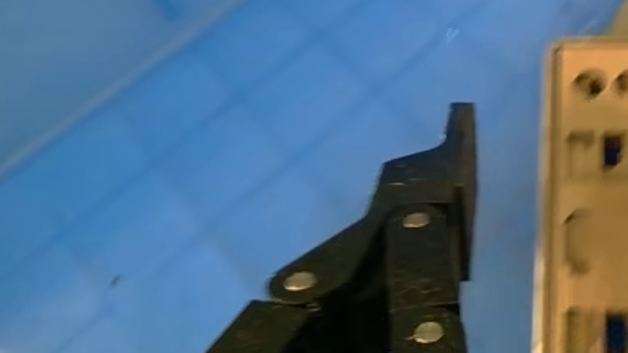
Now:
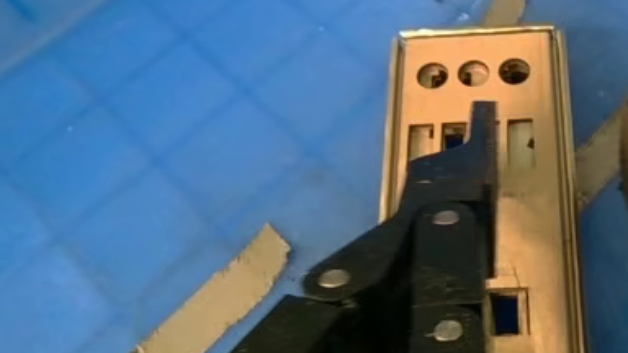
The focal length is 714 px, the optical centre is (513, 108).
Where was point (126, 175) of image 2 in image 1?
[267, 171]
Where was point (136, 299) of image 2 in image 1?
hidden
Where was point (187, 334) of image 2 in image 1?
hidden
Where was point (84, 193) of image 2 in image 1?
[228, 187]
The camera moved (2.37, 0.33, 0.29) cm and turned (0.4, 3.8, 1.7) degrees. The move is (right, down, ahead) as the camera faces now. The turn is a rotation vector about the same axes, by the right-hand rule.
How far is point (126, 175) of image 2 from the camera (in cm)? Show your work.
Match in image 1: (267, 171)
Lens distortion: small
Corrected for the turn = (267, 171) rotated by (-0.4, -3.8, -1.7) degrees = (215, 186)
Parallax in x = 215 − 126 = 89 px
Pixels from centre = 215 − 513 = -298 px
Depth = (focal length × move right − pixels from centre × move ahead) / parallax = (714 × 2.37 − (-298) × 0.29) / 89 = (1692.18 − (-86.42)) / 89 = 1778.6 / 89 = 20.0 cm
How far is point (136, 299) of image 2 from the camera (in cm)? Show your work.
Match in image 1: hidden, so can't triangulate
Estimated depth ≈ 17.9 cm
